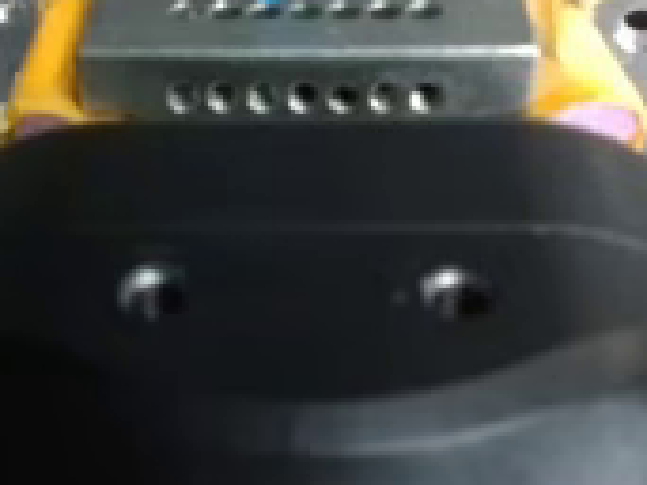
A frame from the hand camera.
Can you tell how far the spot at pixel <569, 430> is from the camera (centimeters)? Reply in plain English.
Its depth is about 7.0 cm.
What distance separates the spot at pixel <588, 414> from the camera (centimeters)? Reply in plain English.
Maybe 7.1 cm.
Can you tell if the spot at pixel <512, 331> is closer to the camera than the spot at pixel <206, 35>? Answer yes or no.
Yes
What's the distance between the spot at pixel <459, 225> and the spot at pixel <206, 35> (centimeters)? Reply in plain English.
Somewhere around 4.7 cm.
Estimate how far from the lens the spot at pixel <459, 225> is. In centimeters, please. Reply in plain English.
8.1 cm.
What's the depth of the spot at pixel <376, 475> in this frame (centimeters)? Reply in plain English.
The camera is 6.6 cm from the spot at pixel <376, 475>.
